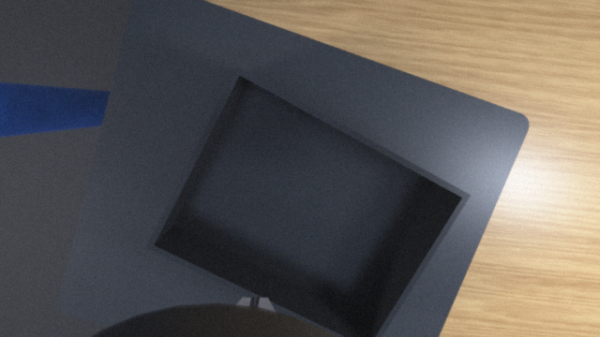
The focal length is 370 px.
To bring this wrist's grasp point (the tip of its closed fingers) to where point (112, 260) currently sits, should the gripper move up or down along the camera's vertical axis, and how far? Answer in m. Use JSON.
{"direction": "down", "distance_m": 0.071}

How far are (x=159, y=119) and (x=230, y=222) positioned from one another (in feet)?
0.511

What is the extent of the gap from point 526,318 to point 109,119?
619 mm

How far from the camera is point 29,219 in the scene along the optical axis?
1098mm

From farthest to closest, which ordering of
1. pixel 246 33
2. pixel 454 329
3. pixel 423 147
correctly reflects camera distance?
pixel 454 329 → pixel 423 147 → pixel 246 33

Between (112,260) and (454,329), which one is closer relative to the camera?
(112,260)

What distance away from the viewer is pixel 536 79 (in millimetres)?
457

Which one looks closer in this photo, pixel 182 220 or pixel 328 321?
pixel 328 321

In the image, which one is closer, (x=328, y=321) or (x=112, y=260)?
(x=328, y=321)

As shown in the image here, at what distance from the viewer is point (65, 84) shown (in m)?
1.035

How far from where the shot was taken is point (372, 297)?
0.483 metres

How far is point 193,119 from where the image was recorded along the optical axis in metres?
0.452

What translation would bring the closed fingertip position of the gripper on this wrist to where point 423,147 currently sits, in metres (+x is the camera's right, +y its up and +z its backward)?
(0.174, 0.078, -0.329)

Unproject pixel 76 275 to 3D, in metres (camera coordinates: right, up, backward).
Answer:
(-0.295, -0.141, -0.481)

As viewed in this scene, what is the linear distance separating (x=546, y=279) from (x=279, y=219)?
0.377m

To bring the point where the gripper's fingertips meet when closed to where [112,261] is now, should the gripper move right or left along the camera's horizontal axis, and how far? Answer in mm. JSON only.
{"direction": "left", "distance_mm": 230}

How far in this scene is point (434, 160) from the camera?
47.0cm

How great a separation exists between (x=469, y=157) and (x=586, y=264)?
0.756ft

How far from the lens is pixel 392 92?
454 mm

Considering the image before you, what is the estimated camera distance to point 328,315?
456 mm

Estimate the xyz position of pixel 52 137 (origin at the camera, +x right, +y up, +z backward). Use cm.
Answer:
(-71.9, 9.1, -105.9)

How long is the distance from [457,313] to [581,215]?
0.694 feet

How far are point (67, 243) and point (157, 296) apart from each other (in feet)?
2.667

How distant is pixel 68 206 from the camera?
109.5cm

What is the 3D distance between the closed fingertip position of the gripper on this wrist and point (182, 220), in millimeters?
359

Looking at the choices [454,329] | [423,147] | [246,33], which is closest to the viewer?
[246,33]

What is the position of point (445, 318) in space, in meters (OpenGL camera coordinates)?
(0.203, -0.210, -0.509)
